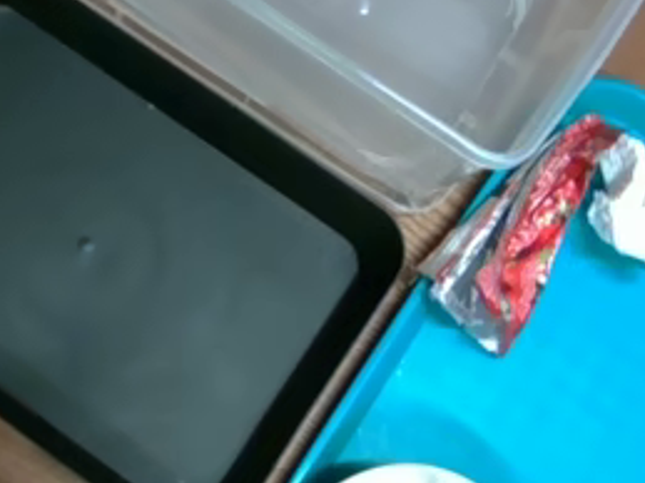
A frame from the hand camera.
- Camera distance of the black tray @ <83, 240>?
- Around 39.9 cm.
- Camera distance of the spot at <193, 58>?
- Around 43.1 cm.
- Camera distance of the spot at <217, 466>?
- Around 39.4 cm.
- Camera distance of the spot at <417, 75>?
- Around 46.6 cm.
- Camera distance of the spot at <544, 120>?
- Around 36.3 cm.
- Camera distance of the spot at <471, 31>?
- Around 47.9 cm.
